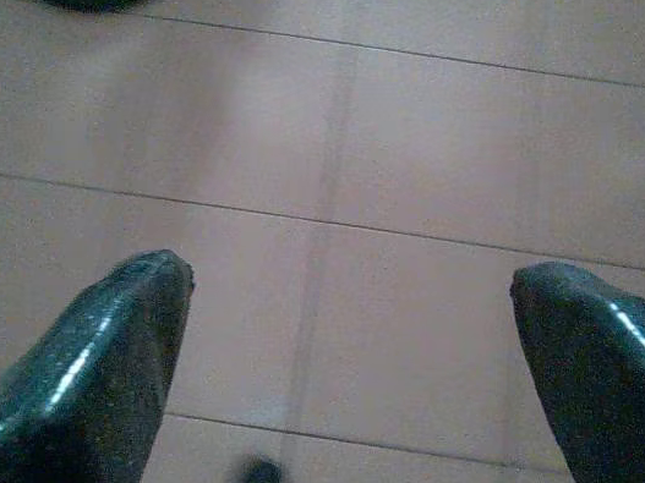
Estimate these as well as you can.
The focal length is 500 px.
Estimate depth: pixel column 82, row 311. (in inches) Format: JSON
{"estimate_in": 2.7}
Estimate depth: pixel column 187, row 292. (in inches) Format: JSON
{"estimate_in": 3.8}
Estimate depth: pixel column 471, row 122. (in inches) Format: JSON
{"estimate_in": 31.1}
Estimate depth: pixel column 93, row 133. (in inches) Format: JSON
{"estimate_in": 30.6}
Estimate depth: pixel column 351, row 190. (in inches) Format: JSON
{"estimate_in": 29.5}
